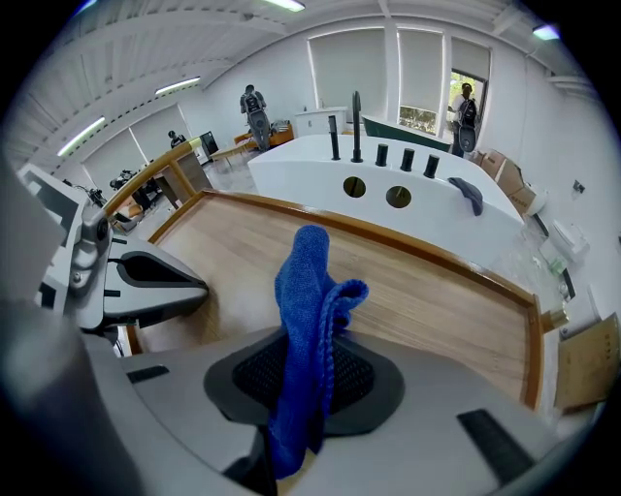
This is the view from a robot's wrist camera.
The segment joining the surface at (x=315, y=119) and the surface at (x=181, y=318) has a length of 3554 millimeters.
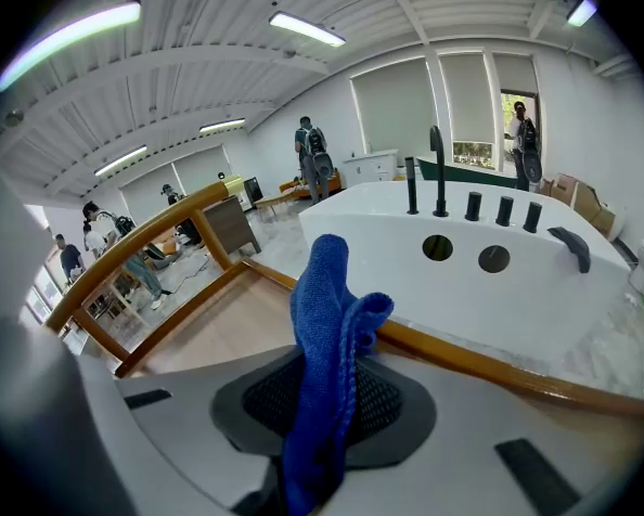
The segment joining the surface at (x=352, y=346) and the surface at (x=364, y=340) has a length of 15 millimeters.
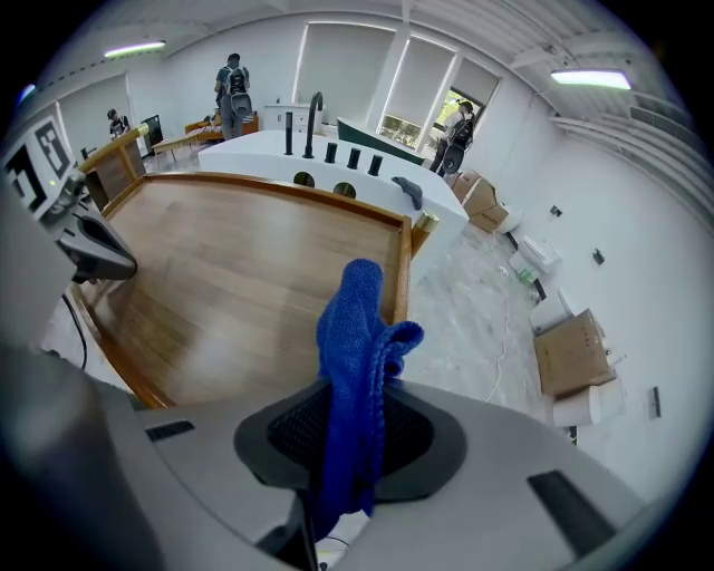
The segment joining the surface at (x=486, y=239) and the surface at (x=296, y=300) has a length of 2905 millimeters.
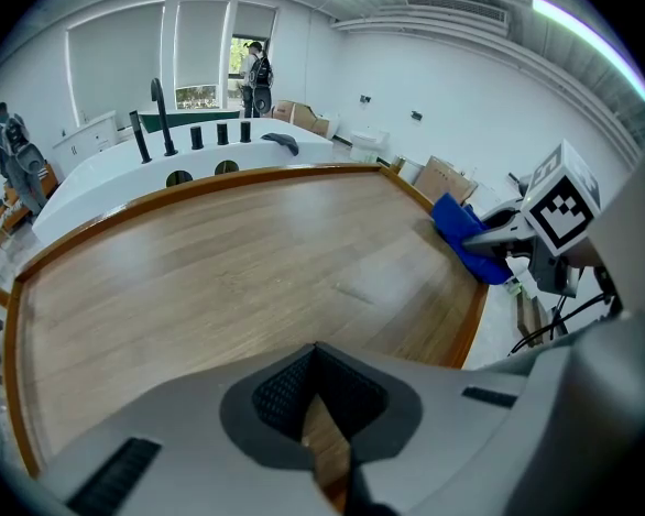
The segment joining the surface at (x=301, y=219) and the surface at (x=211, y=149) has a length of 630 millimeters.
